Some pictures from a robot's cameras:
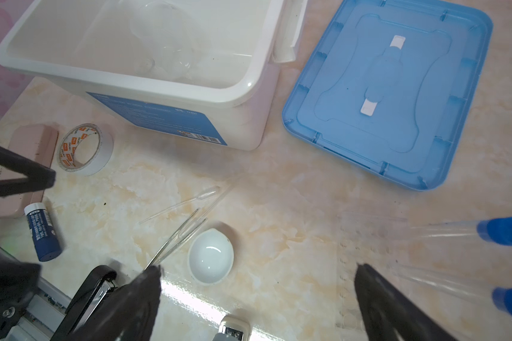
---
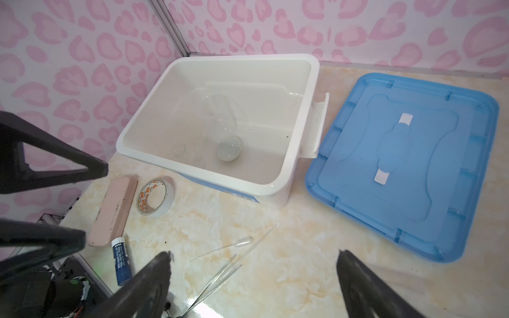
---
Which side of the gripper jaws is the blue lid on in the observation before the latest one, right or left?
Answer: right
